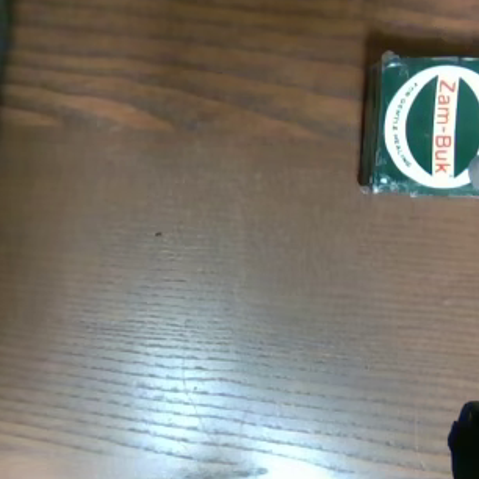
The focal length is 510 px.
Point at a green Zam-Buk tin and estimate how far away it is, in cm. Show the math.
Pixel: (439, 108)
Opposite edges: (435, 194), (441, 58)
Span in pixels = √((441 − 435)² + (194 − 58)²) = 136 px
Physical span ≈ 6.2 cm
Distance = focal length × physical span ÷ span in pixels = 510 × 6.2 ÷ 136 = 23.2 cm
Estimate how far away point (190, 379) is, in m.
0.277
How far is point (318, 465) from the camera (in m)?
0.278
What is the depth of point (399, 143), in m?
0.235
